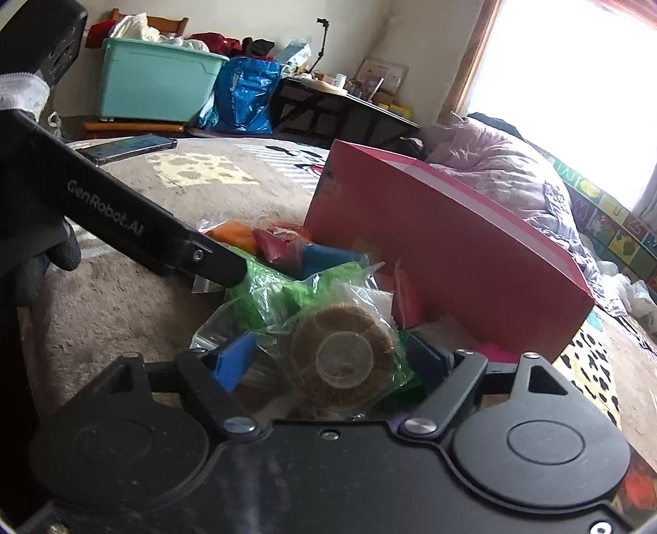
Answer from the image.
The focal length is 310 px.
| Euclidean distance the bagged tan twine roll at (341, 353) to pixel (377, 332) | 0.020 meters |
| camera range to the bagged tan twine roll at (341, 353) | 0.141 meters |
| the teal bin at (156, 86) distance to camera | 0.822 meters |
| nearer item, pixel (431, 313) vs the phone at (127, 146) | pixel (431, 313) |
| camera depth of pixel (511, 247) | 0.199 meters |
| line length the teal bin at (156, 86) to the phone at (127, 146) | 0.722 meters |
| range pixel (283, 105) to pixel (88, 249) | 1.614 meters |
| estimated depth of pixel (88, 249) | 0.188 meters |
